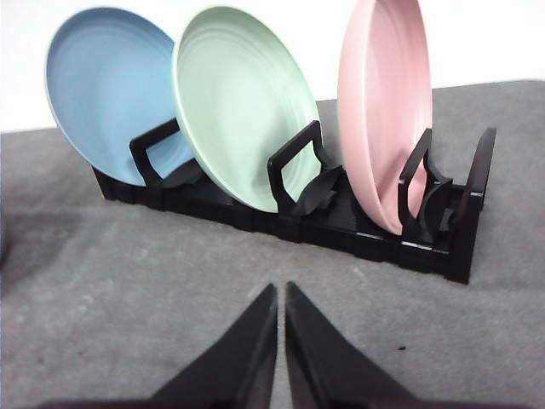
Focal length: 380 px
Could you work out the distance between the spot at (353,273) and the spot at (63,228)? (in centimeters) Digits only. 31.3
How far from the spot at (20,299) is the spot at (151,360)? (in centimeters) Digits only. 15.2
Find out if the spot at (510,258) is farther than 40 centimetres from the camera no
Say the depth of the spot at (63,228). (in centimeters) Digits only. 41.8
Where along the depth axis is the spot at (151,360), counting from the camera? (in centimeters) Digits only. 25.9
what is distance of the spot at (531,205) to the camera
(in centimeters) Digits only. 36.2
